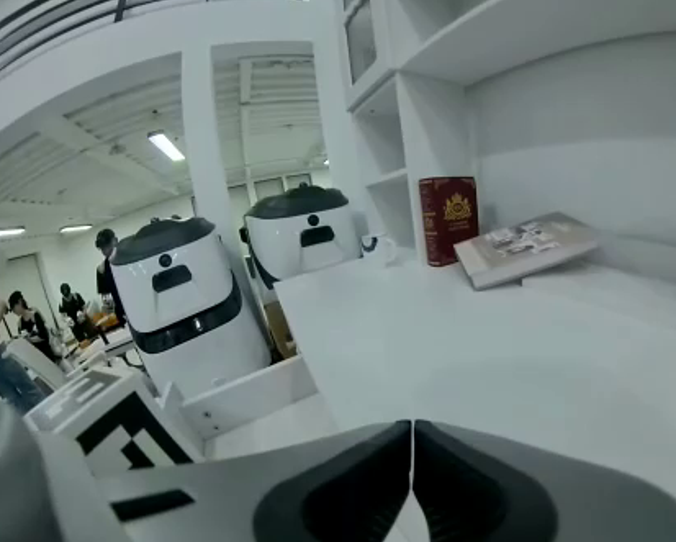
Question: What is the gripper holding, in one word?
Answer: Nothing

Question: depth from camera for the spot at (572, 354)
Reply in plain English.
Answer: Looks like 0.19 m.

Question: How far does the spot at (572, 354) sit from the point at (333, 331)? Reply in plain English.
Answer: Estimated: 0.35 m.

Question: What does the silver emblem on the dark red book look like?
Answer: The emblem is gold, not silver

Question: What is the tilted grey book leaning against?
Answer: The upright dark red book

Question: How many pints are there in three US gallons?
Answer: There are 24 US pints in three US gallons.

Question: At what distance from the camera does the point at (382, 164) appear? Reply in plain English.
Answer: Depth: 0.86 m.

